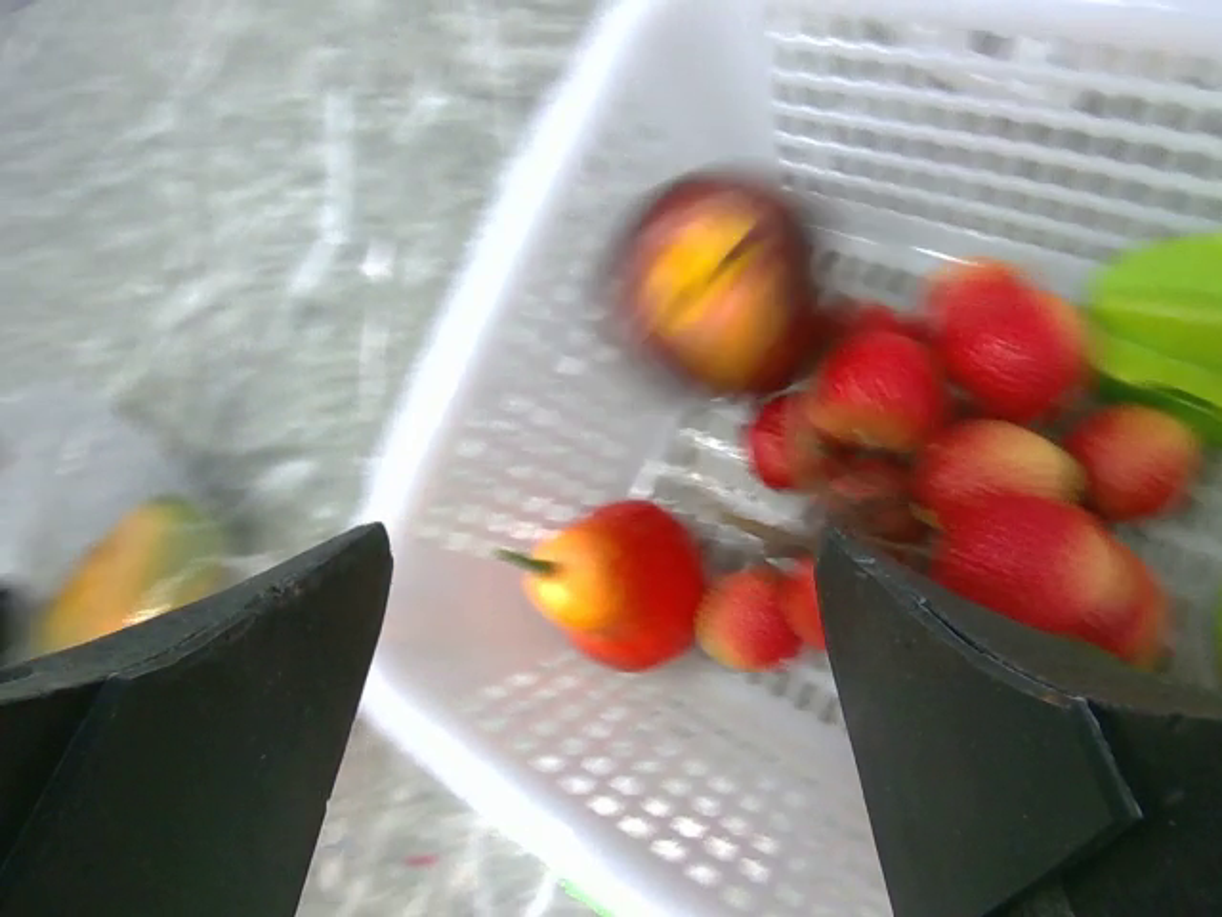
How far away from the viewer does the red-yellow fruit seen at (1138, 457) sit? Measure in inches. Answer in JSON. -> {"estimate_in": 8.5}
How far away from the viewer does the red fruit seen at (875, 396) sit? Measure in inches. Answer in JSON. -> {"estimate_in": 8.7}
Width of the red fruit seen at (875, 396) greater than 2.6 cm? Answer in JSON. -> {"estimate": true}
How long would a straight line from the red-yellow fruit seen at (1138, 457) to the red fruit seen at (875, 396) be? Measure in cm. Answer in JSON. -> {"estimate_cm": 7.7}
